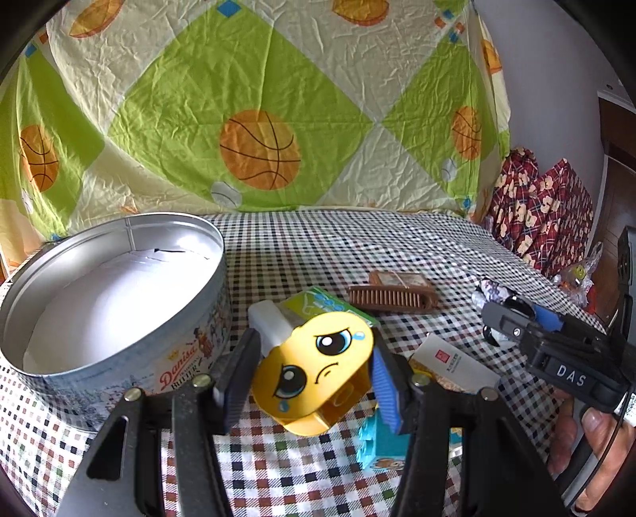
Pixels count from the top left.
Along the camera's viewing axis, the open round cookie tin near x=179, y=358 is 0.13 m out.
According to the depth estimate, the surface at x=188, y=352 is 0.13 m from the camera.
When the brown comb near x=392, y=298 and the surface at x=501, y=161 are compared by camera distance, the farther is the surface at x=501, y=161.
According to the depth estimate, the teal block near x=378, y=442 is 0.10 m from the camera.
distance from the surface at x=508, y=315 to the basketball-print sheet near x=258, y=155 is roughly 0.44 m
